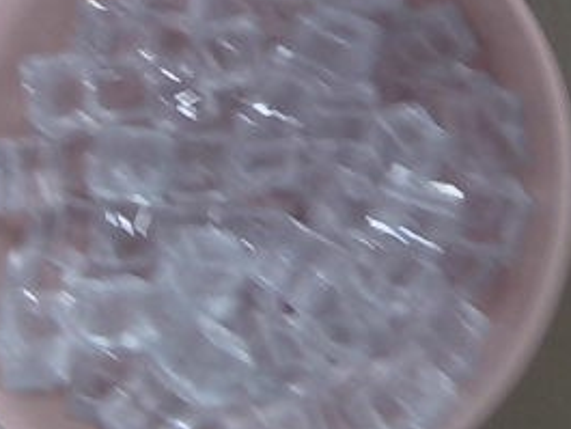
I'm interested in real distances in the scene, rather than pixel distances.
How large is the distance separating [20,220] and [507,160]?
0.533 feet

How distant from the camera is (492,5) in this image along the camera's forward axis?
0.296 meters

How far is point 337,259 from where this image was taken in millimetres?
329

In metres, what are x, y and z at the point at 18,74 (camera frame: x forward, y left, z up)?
(0.333, 0.088, 0.046)

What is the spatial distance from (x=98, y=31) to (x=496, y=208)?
144 millimetres

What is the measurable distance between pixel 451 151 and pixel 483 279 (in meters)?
0.042

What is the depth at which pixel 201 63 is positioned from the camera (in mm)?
335

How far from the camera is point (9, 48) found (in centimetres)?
32.6

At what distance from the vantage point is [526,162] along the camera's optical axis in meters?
0.305

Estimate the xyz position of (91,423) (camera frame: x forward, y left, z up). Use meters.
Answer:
(0.335, 0.062, -0.066)

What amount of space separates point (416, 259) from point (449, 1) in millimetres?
84

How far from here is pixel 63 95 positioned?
13.23 inches

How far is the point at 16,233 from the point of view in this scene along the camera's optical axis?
344mm

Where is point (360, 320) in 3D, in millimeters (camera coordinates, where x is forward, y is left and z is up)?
(324, -24, -34)

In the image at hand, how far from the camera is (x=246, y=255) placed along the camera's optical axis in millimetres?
336

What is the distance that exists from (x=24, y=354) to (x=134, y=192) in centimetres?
6.2

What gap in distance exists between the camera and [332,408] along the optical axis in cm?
32.1

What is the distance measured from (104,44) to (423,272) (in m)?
0.130
